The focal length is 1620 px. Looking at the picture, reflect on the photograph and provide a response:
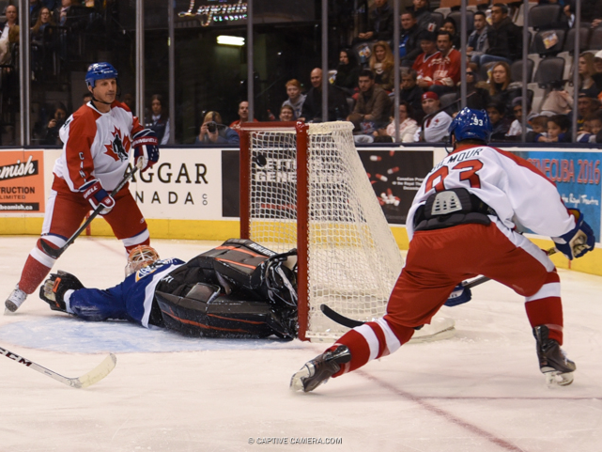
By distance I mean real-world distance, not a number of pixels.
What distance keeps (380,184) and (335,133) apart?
641cm

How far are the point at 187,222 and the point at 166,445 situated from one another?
10.3 m

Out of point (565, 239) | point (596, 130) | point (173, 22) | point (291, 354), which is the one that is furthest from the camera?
point (173, 22)

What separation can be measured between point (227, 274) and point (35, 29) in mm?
9624

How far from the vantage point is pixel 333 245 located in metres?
7.03

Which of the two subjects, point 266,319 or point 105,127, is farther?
point 105,127

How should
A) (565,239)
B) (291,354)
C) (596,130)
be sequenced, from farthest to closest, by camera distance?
1. (596,130)
2. (291,354)
3. (565,239)

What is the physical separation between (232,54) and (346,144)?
862 centimetres

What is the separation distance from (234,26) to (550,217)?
34.8ft

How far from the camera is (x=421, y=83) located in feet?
44.8

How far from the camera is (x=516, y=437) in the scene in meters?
4.43

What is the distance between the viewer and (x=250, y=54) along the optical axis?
49.8 ft

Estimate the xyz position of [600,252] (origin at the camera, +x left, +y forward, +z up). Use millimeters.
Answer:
(-1934, 10476, -170)

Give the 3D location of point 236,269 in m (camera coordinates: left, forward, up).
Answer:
(0.27, 6.69, -0.18)

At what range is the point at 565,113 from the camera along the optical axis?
11945 millimetres

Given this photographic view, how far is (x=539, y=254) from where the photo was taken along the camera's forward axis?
5.20 meters

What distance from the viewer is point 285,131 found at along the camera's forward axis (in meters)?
7.25

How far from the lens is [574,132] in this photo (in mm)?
11664

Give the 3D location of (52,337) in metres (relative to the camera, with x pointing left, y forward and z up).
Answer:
(1.08, 7.01, -0.48)

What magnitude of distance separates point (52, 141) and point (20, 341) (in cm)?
899

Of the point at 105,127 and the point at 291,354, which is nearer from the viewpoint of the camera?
the point at 291,354

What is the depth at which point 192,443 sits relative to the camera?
4.31 meters

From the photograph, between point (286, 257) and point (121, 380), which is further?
point (286, 257)
